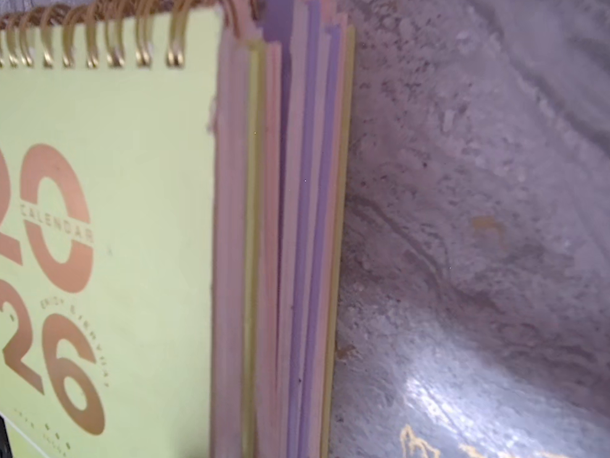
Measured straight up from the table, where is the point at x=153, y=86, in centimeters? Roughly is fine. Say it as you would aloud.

eight centimetres

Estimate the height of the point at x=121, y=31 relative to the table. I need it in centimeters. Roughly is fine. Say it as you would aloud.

eight centimetres

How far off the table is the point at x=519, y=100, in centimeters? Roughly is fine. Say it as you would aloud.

zero centimetres

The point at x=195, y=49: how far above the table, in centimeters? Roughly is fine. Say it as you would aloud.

eight centimetres

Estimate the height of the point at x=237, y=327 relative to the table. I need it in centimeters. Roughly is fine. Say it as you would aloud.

seven centimetres

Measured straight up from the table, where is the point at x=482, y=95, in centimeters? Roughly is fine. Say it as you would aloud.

zero centimetres

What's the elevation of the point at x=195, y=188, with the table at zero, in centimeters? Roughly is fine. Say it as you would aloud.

eight centimetres

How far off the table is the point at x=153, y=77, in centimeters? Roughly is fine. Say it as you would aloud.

eight centimetres

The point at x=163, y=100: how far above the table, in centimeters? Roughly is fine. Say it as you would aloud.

eight centimetres

